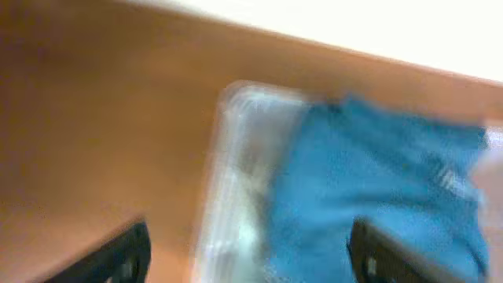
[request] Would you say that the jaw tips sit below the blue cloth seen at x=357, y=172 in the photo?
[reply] yes
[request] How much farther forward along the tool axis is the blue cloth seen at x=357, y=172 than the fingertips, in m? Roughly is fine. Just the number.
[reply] 0.18
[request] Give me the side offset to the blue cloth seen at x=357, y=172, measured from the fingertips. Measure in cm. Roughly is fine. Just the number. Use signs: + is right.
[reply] 12
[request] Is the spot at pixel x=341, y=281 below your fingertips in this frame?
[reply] yes
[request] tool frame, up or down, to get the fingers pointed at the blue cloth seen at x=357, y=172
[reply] down
